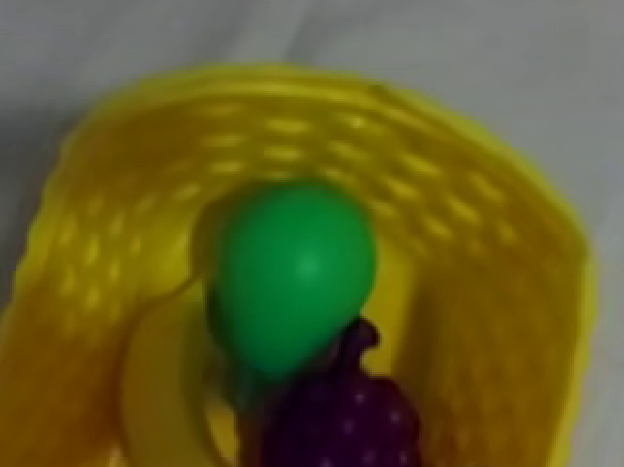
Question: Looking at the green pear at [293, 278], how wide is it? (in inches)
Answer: Probably around 2.4 inches.

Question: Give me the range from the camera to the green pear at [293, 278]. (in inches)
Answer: Depth: 10.8 inches.

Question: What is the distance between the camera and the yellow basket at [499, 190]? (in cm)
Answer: It's 25.9 centimeters away.

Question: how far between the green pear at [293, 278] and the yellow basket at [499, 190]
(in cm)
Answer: It comes to 8.0 centimeters.

